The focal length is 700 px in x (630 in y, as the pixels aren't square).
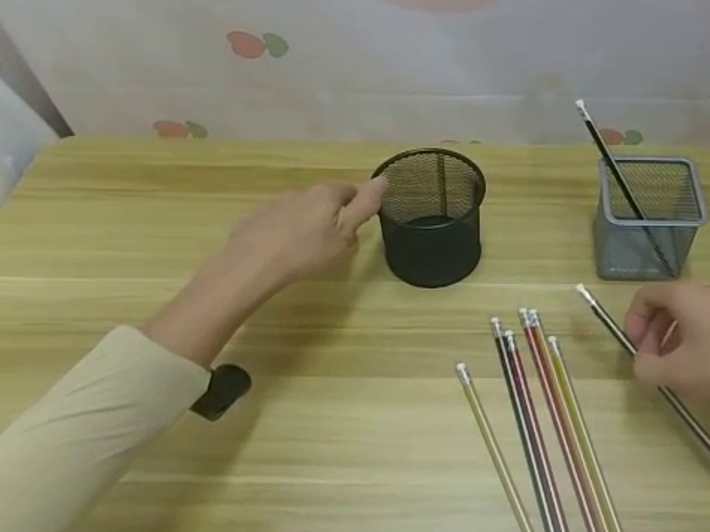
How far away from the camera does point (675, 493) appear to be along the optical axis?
1.532 feet

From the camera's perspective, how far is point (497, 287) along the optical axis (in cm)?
58.5

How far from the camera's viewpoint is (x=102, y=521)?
522 millimetres

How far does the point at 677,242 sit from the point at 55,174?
1.888ft

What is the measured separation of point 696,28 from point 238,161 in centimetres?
44.3

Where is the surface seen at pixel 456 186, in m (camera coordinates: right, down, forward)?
(0.083, -0.072, 0.580)

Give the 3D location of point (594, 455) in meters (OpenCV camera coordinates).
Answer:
(0.166, 0.146, 0.493)

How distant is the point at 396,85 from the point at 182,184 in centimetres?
22.2

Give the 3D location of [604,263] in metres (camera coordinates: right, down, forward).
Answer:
(0.209, 0.001, 0.576)

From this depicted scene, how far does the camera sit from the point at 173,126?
2.368ft

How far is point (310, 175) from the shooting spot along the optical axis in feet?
2.232

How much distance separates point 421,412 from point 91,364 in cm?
22.5

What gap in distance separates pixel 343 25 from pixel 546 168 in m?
0.242

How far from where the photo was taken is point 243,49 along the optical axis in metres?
0.611

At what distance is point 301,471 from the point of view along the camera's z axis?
0.526 meters

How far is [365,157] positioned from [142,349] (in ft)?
1.087

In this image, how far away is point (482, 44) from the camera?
0.576 meters

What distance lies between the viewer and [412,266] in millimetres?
606
